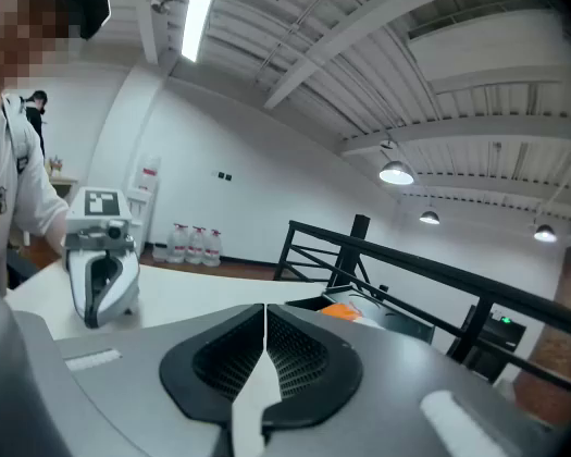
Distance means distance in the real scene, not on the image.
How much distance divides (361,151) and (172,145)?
3.281m

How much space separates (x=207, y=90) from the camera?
1.891m

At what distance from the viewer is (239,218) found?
258.1 cm

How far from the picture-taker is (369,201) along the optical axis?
3956mm

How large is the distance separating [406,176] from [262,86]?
2.564m

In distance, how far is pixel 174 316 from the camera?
0.736ft

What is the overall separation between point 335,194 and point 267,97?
7.405 feet

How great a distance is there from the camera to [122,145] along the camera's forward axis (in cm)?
137.5

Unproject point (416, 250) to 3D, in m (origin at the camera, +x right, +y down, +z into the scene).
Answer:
(3.464, 0.585, 3.828)

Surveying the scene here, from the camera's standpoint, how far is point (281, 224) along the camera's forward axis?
2945 mm

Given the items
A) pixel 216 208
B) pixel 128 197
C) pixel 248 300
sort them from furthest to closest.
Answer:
pixel 216 208 > pixel 128 197 > pixel 248 300

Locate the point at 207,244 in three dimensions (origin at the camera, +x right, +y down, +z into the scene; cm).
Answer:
(-118.4, 24.5, 231.0)

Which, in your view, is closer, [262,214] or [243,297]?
[243,297]

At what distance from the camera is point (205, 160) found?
2146 mm

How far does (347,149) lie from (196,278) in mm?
3563

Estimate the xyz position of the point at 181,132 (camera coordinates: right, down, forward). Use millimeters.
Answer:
(-1475, -1410, 1880)

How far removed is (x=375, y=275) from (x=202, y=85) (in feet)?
17.238

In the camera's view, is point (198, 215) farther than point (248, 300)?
Yes

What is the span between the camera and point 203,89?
73.33 inches

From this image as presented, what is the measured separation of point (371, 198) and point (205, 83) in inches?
167.39

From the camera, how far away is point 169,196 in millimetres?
1997

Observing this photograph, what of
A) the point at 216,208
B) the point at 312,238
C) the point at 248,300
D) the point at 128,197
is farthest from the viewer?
the point at 312,238

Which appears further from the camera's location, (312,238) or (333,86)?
(312,238)
